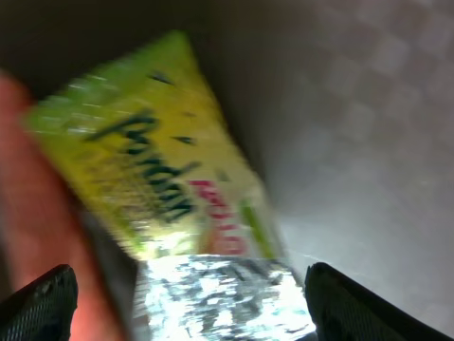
From the camera's view, is the claim 'the wrapper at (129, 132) is not left of the carrot' mistaken?
Answer: no
If a curtain were drawn across the photo starting from the left edge, would the carrot be hidden before the centre is?
Answer: yes
If you swept your gaze across the photo from one side edge to the other, which edge, right or left, should you start from to reach the wrapper as early as possible?
Answer: left
